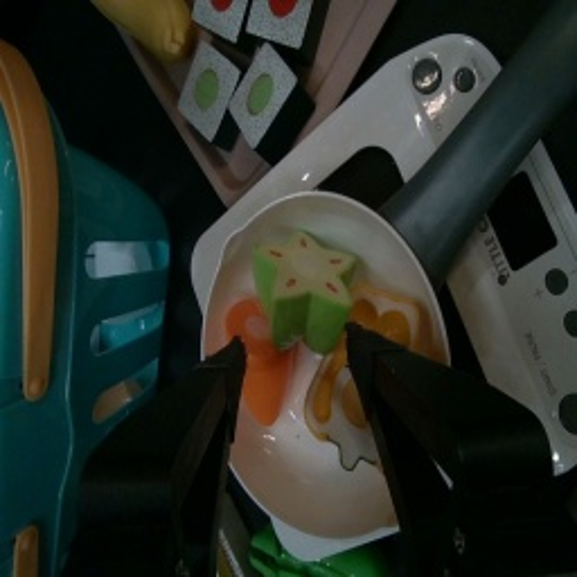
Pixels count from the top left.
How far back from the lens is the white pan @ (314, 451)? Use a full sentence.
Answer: The z-distance from the camera to the white pan @ (314, 451) is 17.9 centimetres.
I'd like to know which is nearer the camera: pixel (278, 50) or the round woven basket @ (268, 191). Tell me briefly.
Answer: This photo doesn't show any round woven basket.
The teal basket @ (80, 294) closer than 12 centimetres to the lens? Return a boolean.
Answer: false
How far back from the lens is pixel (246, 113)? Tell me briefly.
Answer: The distance between the lens and pixel (246, 113) is 19.6 centimetres.
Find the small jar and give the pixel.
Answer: I can't see the small jar here.
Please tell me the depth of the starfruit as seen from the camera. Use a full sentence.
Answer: The distance from the camera to the starfruit comes out to 14.5 centimetres.
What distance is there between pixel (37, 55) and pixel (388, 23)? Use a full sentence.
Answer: In the real scene, pixel (37, 55) and pixel (388, 23) are separated by 31.1 centimetres, point to point.
